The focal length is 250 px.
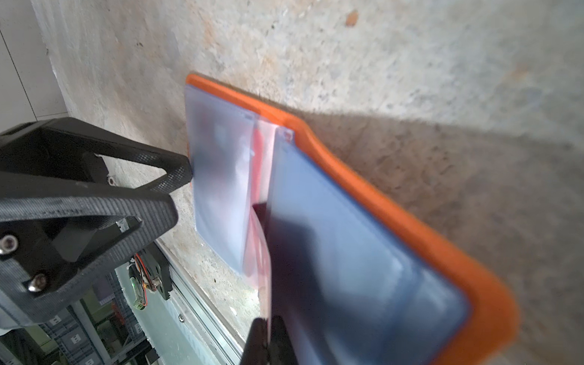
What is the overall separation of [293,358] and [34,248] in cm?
11.4

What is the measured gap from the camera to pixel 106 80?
0.709 feet

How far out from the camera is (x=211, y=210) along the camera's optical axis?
0.151 metres

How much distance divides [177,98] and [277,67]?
0.082 m

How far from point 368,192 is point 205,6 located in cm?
9.8

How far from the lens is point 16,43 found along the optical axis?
358 mm

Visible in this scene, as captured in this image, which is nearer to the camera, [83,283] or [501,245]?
[501,245]

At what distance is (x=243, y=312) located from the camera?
181 millimetres

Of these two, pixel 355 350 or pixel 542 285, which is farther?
pixel 355 350

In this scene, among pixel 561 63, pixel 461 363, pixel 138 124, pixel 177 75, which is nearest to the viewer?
pixel 561 63

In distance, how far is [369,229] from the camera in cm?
8.0

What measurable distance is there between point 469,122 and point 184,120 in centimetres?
13.8

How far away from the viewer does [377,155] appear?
0.080 m

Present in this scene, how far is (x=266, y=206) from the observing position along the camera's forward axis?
11.1cm

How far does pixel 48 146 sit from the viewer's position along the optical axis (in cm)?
12.5

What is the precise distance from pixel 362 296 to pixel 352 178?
0.117 ft

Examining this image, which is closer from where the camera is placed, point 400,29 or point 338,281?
point 400,29

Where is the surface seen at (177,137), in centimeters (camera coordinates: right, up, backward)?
(-7.7, 2.7, -16.0)

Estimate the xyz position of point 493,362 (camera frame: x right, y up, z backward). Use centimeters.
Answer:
(5.7, -4.8, -7.8)

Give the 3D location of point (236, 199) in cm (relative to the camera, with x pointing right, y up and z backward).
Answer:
(-3.0, -0.9, -12.9)

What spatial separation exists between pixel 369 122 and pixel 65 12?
327 millimetres

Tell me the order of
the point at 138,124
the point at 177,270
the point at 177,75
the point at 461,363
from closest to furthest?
the point at 461,363 → the point at 177,75 → the point at 138,124 → the point at 177,270

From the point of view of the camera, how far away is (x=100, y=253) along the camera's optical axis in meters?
0.105
